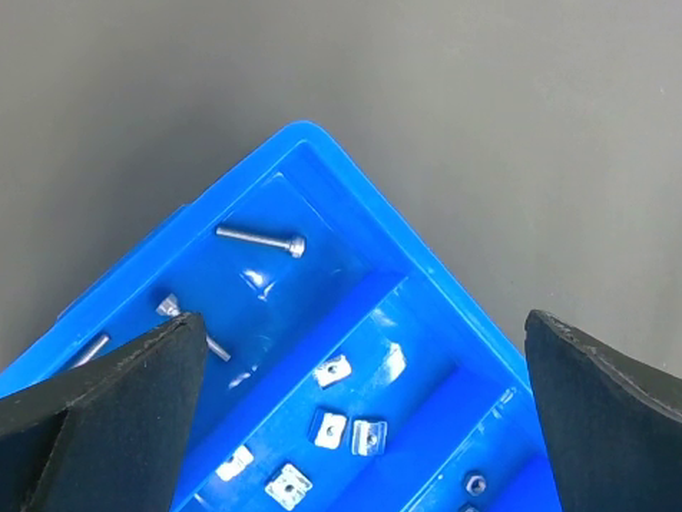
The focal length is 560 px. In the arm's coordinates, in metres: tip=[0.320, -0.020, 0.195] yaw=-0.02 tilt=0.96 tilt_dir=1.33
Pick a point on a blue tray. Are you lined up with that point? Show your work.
Blue tray: at (370, 303)
Going straight down, the gripper lands at: (273, 303)
Error right in the image ≈ 0.042 m
Error up in the image ≈ 0.002 m
Image right, in the arm's axes = (cos(yaw), sin(yaw)) = (cos(-0.02), sin(-0.02)) = (1.000, -0.020)
Image up, in the arm's axes = (-sin(yaw), cos(yaw)) = (0.020, 1.000)
Move = error right * image right + error up * image up = 0.042 * (1.000, -0.020) + 0.002 * (0.020, 1.000) = (0.042, 0.001) m
New position = tip + move = (0.320, -0.020) + (0.042, 0.001) = (0.362, -0.019) m
Length of the move = sqrt(0.042^2 + 0.001^2) = 0.042 m
Lined up (within 0.02 m)? 0.042 >= 0.02, so no
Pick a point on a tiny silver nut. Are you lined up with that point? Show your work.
Tiny silver nut: at (474, 482)
Going straight down, the gripper lands at: (273, 303)
Error right in the image ≈ 0.127 m
Error up in the image ≈ -0.113 m
Image right, in the arm's axes = (cos(yaw), sin(yaw)) = (cos(-0.02), sin(-0.02)) = (1.000, -0.020)
Image up, in the arm's axes = (-sin(yaw), cos(yaw)) = (0.020, 1.000)
Move = error right * image right + error up * image up = 0.127 * (1.000, -0.020) + (-0.113) * (0.020, 1.000) = (0.125, -0.116) m
New position = tip + move = (0.320, -0.020) + (0.125, -0.116) = (0.445, -0.136) m
Length of the move = sqrt(0.125^2 + (-0.116)^2) = 0.171 m
Lined up (within 0.02 m)? 0.171 >= 0.02, so no
